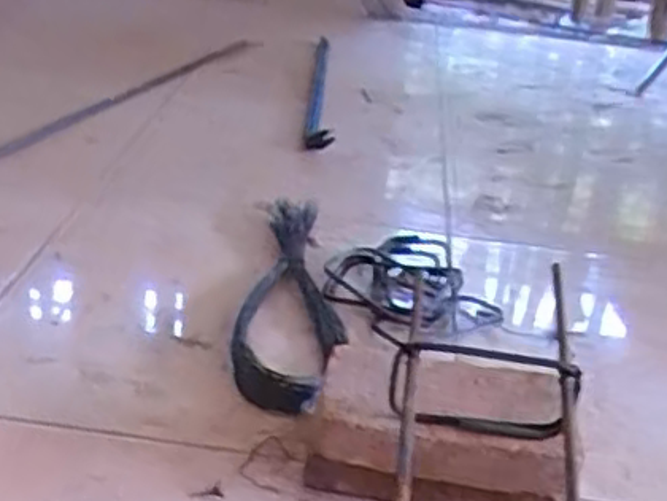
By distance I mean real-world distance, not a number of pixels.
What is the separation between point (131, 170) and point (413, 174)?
0.410 metres

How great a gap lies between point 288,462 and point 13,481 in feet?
0.759

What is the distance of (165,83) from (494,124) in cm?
60.5

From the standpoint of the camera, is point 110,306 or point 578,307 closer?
point 110,306

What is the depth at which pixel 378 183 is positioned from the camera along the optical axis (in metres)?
1.340

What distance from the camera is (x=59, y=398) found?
32.94 inches

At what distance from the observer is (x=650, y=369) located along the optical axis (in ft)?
3.387

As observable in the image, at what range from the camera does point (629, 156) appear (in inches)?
70.23

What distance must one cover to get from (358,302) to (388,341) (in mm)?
57

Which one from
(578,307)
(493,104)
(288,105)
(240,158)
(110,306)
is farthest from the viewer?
(493,104)

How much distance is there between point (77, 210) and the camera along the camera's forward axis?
1144 millimetres

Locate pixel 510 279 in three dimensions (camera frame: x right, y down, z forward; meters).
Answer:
(0.215, 0.035, 1.100)

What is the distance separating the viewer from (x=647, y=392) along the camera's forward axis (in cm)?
95.1

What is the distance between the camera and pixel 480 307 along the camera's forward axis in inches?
41.94

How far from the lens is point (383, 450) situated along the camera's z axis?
72.1 centimetres

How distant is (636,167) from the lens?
1786 mm

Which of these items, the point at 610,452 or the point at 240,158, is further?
the point at 240,158

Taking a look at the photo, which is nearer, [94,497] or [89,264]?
[94,497]

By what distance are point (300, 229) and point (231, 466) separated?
1.284 feet

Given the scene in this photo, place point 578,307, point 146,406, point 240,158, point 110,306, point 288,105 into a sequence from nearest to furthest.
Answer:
point 146,406
point 110,306
point 578,307
point 240,158
point 288,105

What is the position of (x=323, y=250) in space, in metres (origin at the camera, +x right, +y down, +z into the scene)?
(-0.013, 0.000, 1.136)

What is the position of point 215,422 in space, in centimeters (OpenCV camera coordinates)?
(-10.8, 15.6, 82.2)

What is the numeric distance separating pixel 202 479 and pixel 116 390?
0.452 ft
